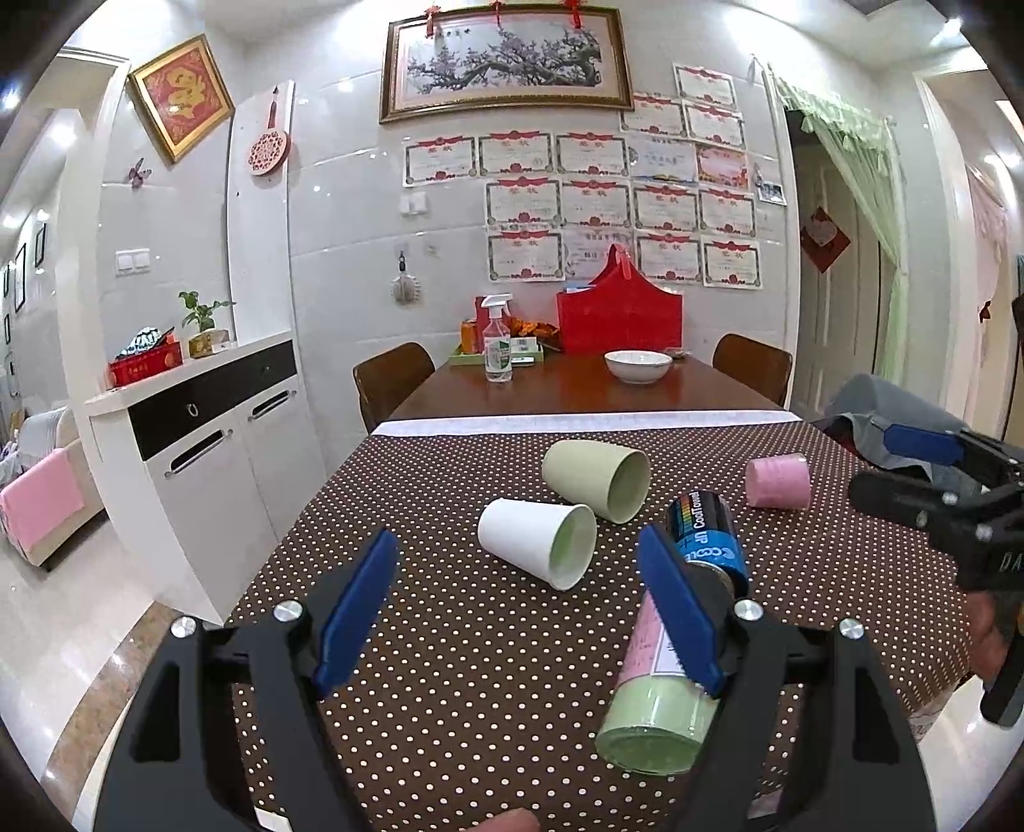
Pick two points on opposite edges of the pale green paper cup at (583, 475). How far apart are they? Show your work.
True size: about 12.2 cm
Opposite edges: (542, 465), (647, 492)
Apparent size = sqrt((647 - 542)^2 + (492 - 465)^2) = 108 px
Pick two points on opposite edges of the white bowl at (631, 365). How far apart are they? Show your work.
True size: about 14.6 cm
Opposite edges: (608, 367), (669, 367)
Apparent size = 669 - 608 = 61 px
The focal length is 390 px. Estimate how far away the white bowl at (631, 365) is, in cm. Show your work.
Depth = focal length * true size / apparent size = 390 * 14.6 / 61 = 93.3 cm
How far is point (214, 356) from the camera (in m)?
0.965
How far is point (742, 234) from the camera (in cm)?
124.7
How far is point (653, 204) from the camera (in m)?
1.237
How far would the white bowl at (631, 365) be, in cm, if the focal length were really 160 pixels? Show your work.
Depth = focal length * true size / apparent size = 160 * 14.6 / 61 = 38.3 cm
